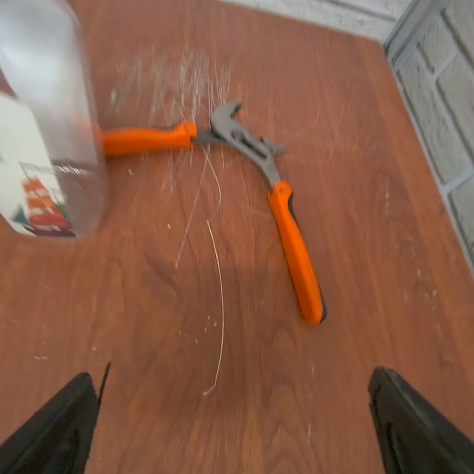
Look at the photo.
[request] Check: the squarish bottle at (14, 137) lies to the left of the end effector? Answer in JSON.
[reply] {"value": true}
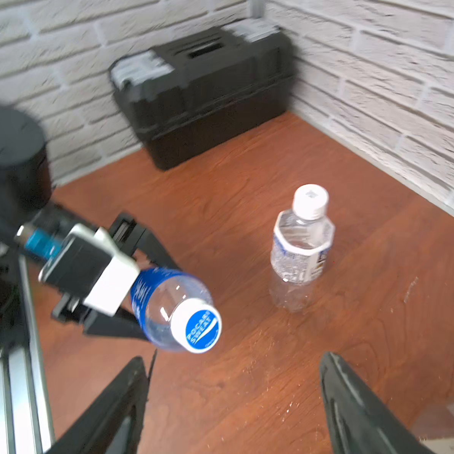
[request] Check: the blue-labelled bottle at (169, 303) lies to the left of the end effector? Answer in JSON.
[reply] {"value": true}
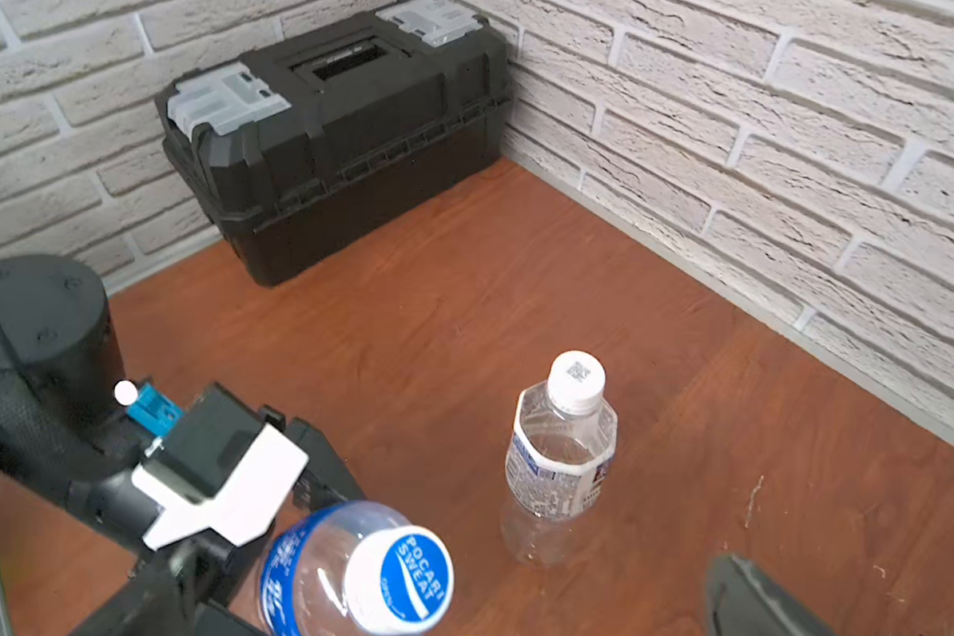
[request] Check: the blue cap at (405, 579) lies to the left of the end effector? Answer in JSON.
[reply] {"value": true}
